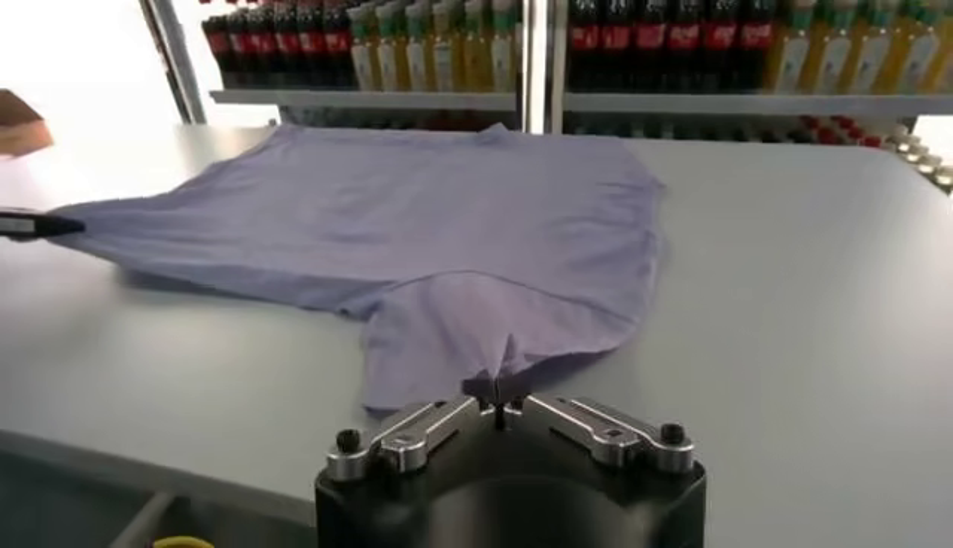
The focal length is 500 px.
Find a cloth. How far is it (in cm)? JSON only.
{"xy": [474, 240], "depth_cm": 46.2}
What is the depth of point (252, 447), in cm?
28.4
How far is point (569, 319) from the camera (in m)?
0.36
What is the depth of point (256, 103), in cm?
137.7
